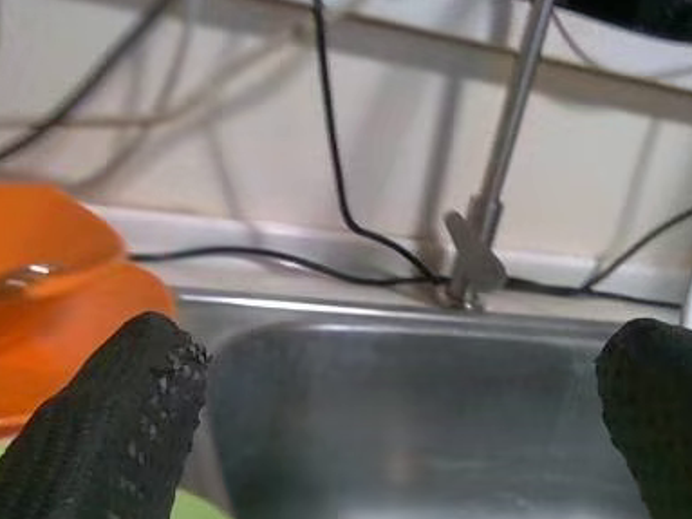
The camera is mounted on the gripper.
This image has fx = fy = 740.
[request] How far apart, point to point, are the surface at 94,324 and the tap seen at 512,129? Answer in a sentence.
[reply] Going straight from the surface at 94,324 to the tap seen at 512,129 covers 32.6 centimetres.
[request] The tap seen at 512,129 — depth? Answer in a sentence.
[reply] The depth of the tap seen at 512,129 is 54.3 centimetres.
[request] Please verify whether the lens is less than 20 centimetres from the surface at 94,324. Answer yes or no.
[reply] no
[request] how about the surface at 73,219, is it farther than 69 centimetres from the camera
Answer yes or no.
[reply] no
[request] Measure the surface at 67,24 to the surface at 651,232, straight line. Answer in a sentence.
[reply] From the surface at 67,24 to the surface at 651,232 it is 50.6 centimetres.
